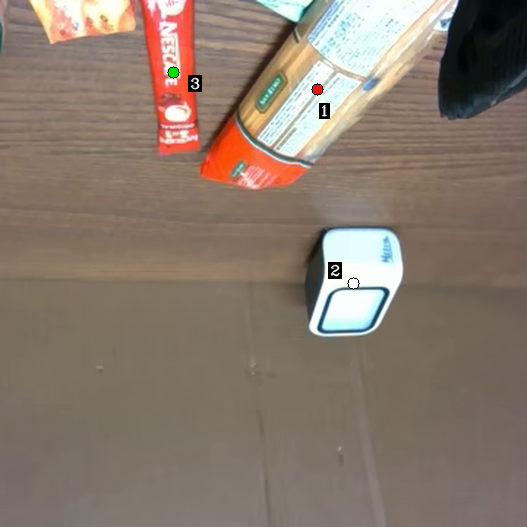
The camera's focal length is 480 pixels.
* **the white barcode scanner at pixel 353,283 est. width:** 10.7 cm
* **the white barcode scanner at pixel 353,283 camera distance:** 51.6 cm
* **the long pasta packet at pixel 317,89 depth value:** 29.1 cm
